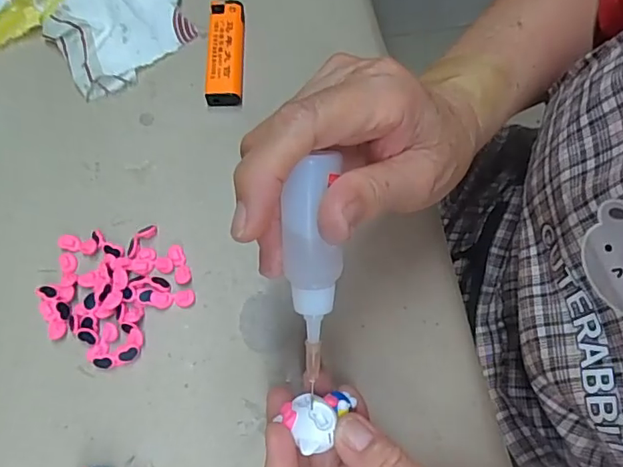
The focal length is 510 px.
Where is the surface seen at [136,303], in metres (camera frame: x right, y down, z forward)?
(-0.099, 0.040, 0.292)

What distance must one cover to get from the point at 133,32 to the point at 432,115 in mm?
249

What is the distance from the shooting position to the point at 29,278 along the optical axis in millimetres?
305

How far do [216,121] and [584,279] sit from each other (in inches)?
9.48

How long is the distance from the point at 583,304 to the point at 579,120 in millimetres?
88

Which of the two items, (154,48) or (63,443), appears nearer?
(63,443)

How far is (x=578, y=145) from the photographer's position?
0.241m

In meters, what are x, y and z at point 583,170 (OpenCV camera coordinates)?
(0.126, -0.029, 0.235)

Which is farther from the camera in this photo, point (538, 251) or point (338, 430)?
point (538, 251)

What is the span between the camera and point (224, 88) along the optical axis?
0.339m

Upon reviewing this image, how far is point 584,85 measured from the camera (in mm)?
251

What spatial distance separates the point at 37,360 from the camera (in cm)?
28.8

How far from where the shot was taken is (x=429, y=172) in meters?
0.206

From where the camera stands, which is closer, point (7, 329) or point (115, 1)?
point (7, 329)

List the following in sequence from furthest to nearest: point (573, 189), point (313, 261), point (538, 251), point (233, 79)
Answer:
1. point (233, 79)
2. point (538, 251)
3. point (573, 189)
4. point (313, 261)

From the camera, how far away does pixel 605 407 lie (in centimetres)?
21.3

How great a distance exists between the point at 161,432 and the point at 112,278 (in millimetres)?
89

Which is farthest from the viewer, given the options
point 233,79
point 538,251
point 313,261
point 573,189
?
point 233,79

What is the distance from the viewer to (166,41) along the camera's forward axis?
367mm

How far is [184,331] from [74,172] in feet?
0.422

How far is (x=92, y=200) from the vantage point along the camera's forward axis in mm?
324

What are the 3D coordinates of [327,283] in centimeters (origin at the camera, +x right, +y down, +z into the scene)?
(0.6, 1.9, 19.7)

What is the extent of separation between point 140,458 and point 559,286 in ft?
0.756
